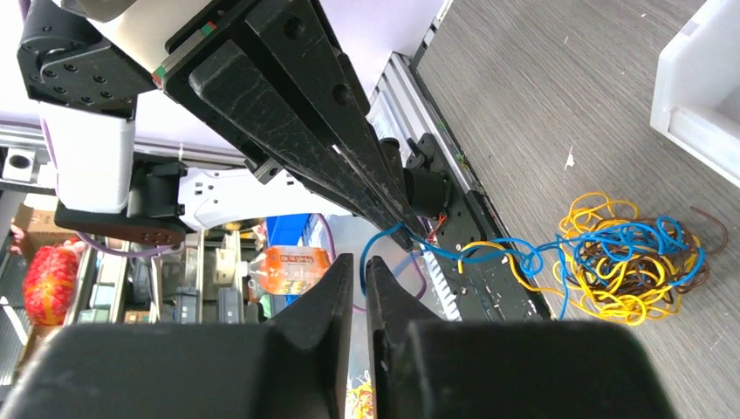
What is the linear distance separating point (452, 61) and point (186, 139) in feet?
1.664

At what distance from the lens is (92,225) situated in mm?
376

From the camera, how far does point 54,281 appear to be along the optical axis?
3.005 metres

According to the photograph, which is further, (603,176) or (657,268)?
(603,176)

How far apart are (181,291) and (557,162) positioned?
3.721 m

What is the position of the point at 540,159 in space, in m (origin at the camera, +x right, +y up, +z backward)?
(0.180, 0.056, -0.387)

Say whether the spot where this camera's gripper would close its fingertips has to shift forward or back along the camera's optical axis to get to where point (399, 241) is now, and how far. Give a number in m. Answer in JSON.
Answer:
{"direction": "forward", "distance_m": 0.037}

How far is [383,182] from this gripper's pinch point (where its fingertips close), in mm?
42

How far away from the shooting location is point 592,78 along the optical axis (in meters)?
0.341

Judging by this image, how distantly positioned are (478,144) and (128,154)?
375 mm

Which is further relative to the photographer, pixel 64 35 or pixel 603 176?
pixel 603 176

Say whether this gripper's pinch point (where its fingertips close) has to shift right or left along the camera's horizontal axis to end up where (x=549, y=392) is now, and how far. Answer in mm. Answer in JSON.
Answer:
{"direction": "right", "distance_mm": 20}

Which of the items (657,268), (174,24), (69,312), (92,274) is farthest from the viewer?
(92,274)

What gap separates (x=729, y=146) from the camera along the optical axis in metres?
0.220

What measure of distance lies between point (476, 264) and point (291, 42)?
37.5cm

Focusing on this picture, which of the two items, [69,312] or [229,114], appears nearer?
[229,114]

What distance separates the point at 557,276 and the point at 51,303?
3.751 meters

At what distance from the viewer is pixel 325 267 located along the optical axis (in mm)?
803

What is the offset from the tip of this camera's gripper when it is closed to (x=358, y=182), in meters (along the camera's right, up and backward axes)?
(0.000, 0.032, -0.021)

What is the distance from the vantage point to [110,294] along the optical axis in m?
3.351

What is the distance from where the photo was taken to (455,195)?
19.14 inches

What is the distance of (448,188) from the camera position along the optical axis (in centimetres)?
49.4

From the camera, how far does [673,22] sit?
0.943 ft

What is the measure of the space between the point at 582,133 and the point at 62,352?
398 millimetres

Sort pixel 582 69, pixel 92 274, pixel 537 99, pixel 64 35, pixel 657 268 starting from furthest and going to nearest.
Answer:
pixel 92 274 → pixel 537 99 → pixel 582 69 → pixel 657 268 → pixel 64 35

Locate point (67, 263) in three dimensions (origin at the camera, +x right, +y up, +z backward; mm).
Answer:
(-2527, -416, -3165)

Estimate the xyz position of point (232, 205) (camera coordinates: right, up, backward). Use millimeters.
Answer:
(-150, 10, -425)
